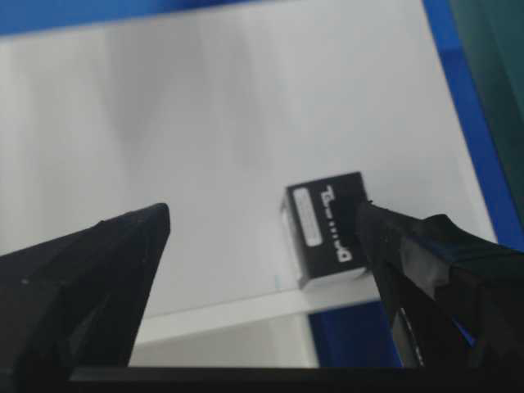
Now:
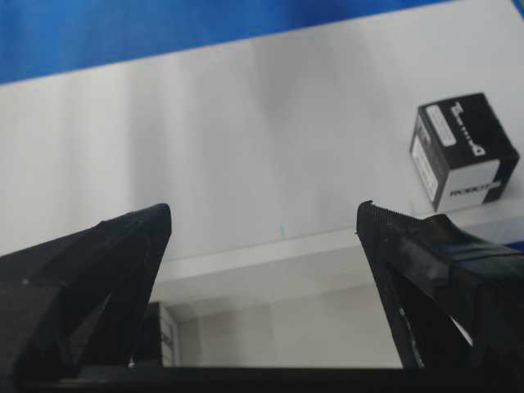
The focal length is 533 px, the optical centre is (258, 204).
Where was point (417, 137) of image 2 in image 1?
[285, 210]
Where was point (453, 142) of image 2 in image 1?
[318, 241]
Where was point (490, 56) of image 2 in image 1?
[385, 77]
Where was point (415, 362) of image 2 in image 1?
on the gripper
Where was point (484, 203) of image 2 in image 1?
[353, 279]
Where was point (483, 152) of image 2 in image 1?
[349, 258]
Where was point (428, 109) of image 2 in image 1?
[296, 192]
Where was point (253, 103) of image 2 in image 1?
[106, 128]
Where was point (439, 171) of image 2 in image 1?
[302, 265]
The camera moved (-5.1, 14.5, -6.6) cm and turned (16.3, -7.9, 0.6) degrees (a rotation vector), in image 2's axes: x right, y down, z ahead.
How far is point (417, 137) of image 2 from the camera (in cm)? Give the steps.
Match in image 1: (285, 210)
Lens distortion: small
Without the rotation = (285, 210) rotated by (-16.3, 7.9, -0.6) degrees = (364, 367)
Parallax in y = 367 − 137 = 230 px
Pixels from centre = 367 − 204 = 163 px
Depth = (focal length × move down − pixels from centre × move ahead) ÷ parallax = (533 × 14.5 − 163 × (-6.6)) ÷ 230 = (7728.5 − (-1075.8)) ÷ 230 = 8804.3 ÷ 230 = 38.3 cm
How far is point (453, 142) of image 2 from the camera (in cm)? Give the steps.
Match in image 1: (318, 241)
Lens distortion: small
Without the rotation = (318, 241) rotated by (-16.3, 7.9, -0.6) degrees = (402, 403)
Parallax in y = 403 − 142 = 261 px
Pixels from centre = 403 − 204 = 199 px
Depth = (focal length × move down − pixels from centre × move ahead) ÷ parallax = (533 × 14.5 − 199 × (-6.6)) ÷ 261 = (7728.5 − (-1313.4)) ÷ 261 = 9041.9 ÷ 261 = 34.6 cm
